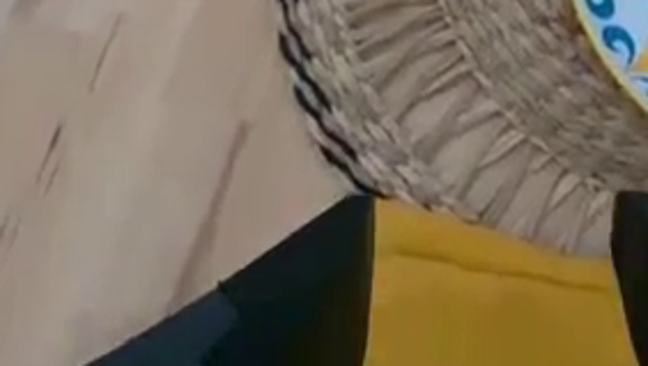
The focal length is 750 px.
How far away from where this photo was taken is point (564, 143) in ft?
0.84

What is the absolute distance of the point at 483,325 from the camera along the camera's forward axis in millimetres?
240

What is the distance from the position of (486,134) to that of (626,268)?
0.551ft

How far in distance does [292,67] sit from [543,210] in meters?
0.11

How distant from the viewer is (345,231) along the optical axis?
92mm

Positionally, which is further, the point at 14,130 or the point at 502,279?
the point at 14,130

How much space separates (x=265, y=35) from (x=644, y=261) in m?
0.23

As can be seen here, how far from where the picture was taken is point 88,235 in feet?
1.03

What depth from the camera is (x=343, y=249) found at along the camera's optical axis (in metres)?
0.09

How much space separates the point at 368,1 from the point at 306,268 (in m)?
0.22

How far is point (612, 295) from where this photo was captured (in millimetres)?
231

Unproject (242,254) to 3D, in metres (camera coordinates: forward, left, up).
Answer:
(0.291, 0.029, -0.026)

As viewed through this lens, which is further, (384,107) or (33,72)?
(33,72)

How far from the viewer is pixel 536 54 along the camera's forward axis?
262 mm

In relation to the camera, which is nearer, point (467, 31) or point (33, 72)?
point (467, 31)

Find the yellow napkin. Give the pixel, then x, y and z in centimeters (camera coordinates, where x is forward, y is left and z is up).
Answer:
(483, 321), at (24.0, -5.2, -4.4)

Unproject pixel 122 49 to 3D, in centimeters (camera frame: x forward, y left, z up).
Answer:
(32.3, 8.3, 5.7)

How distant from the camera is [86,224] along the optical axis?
0.32 metres
